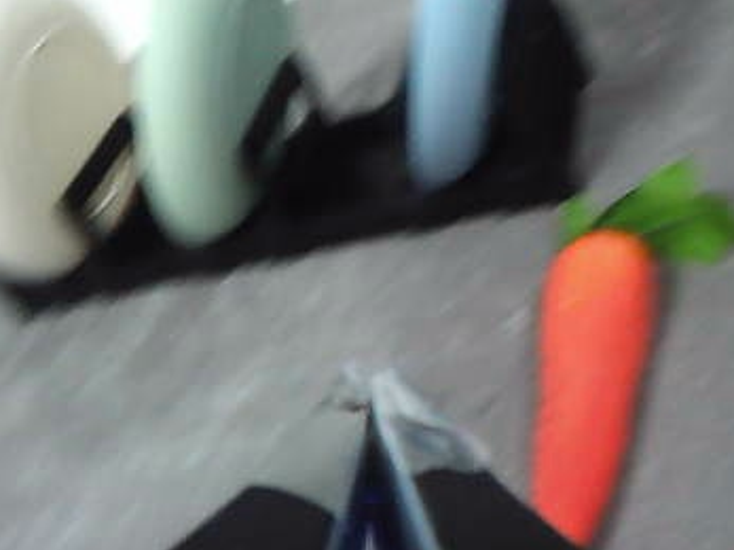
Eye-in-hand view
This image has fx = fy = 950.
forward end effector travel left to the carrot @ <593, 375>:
7.3 inches
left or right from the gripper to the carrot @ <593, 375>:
right
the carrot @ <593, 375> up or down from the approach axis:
down
